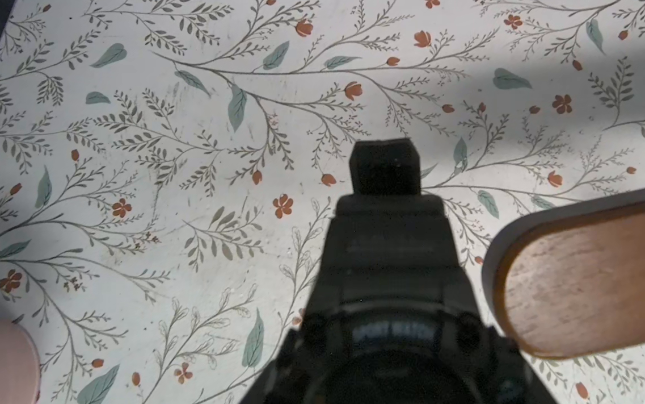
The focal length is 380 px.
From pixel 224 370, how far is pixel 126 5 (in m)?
0.315

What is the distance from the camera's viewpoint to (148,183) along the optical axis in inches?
13.12

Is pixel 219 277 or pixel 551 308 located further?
pixel 219 277

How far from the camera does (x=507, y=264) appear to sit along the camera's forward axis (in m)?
0.119

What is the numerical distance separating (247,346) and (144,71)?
235 millimetres

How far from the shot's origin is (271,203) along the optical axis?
0.308 meters

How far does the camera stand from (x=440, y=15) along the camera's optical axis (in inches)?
12.22

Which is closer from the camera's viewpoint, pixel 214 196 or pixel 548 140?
pixel 548 140

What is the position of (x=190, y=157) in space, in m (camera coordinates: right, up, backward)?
(-0.103, 0.035, -0.331)

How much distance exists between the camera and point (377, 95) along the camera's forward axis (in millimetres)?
307

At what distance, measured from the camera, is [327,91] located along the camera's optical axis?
1.042 ft

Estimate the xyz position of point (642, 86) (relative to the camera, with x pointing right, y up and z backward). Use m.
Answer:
(0.257, 0.086, -0.261)

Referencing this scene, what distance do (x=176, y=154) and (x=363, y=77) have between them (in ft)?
0.537

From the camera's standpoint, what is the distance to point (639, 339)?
0.372 feet

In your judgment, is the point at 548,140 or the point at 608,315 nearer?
the point at 608,315

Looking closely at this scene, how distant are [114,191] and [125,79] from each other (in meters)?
0.094

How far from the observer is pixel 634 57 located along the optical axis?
267 mm

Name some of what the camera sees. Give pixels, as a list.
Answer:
- black sport watch (392, 294)
